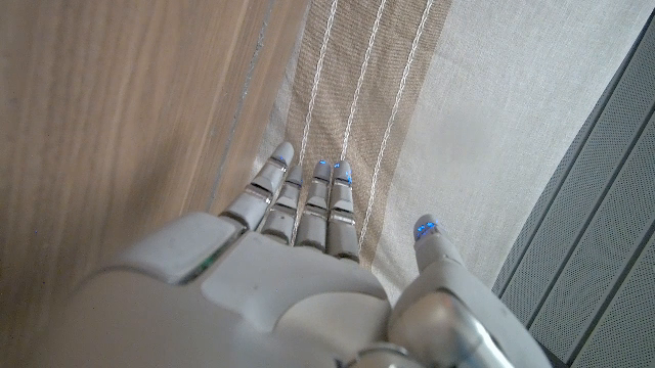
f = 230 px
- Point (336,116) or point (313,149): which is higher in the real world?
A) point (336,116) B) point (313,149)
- A) point (336,116)
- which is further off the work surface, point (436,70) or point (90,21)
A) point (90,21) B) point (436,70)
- B) point (436,70)
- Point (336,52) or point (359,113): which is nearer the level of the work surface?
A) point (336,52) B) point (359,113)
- A) point (336,52)
